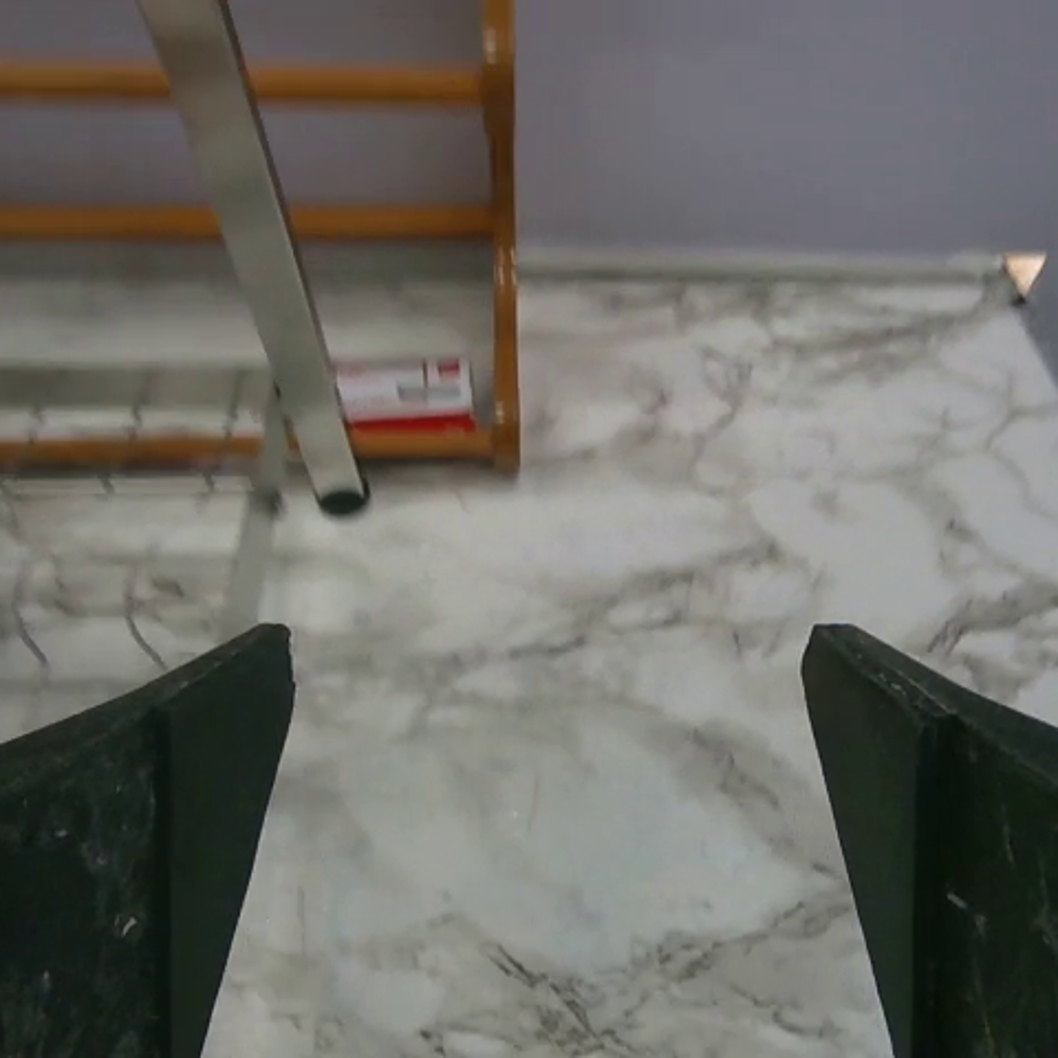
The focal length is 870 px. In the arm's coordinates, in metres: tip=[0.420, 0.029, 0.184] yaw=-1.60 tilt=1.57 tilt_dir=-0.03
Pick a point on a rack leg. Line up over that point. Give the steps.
Rack leg: at (195, 34)
Spot straight below the gripper: (549, 925)
Error right in the image ≈ -0.092 m
Error up in the image ≈ 0.156 m
Image right, in the arm's axes = (cos(yaw), sin(yaw)) = (cos(-1.60), sin(-1.60)) = (-0.029, -1.000)
Image up, in the arm's axes = (-sin(yaw), cos(yaw)) = (1.000, -0.029)
Move = error right · image right + error up · image up = -0.092 · (-0.029, -1.000) + 0.156 · (1.000, -0.029) = (0.159, 0.087) m
Target = tip + move = (0.420, 0.029) + (0.159, 0.087) = (0.579, 0.116) m
Distance to move = √(0.159² + 0.087²) = 0.181 m
Lined up already (within 0.02 m)? 0.181 ≥ 0.02, so no
